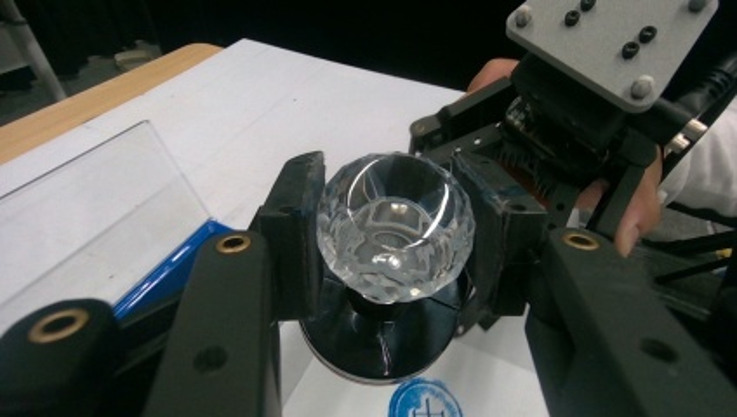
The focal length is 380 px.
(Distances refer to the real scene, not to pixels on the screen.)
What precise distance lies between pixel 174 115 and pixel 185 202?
0.182 meters

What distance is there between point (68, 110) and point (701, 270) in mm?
1475

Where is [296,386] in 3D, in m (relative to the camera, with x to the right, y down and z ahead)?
(-0.042, 0.103, 0.219)

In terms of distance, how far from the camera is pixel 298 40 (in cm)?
93.9

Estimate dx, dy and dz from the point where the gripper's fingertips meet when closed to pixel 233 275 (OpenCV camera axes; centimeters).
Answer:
(-2.9, 1.7, -4.0)

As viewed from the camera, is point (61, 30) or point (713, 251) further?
point (61, 30)

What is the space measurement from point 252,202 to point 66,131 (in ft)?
0.817

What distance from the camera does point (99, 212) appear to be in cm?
23.0

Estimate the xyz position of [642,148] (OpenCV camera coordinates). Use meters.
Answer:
(0.113, -0.025, 0.154)

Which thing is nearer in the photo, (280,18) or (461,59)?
(461,59)

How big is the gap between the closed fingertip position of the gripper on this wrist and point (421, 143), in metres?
0.088

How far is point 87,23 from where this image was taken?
163.0 cm

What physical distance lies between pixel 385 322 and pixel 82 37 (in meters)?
2.126

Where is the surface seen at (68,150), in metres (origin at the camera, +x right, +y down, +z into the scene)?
(-0.287, -0.056, 0.358)

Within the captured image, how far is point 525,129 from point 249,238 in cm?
13.7

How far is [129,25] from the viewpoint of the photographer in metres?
1.841

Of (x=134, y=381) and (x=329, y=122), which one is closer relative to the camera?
(x=134, y=381)

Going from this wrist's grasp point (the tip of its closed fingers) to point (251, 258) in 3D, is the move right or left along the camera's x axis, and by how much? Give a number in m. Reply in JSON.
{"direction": "left", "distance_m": 0.027}

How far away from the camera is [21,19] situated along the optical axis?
1330mm

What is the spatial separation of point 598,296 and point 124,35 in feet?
7.723

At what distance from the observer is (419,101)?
481 mm

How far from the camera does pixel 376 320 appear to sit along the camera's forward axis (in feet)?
0.347

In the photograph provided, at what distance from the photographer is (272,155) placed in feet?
1.237

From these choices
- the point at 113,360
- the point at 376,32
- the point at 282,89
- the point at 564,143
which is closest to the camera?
the point at 113,360

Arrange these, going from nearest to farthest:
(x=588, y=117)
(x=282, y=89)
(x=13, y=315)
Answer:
1. (x=588, y=117)
2. (x=13, y=315)
3. (x=282, y=89)

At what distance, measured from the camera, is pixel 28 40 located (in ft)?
4.455

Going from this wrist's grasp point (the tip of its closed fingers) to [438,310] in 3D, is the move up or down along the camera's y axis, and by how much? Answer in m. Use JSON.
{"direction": "down", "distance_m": 0.034}
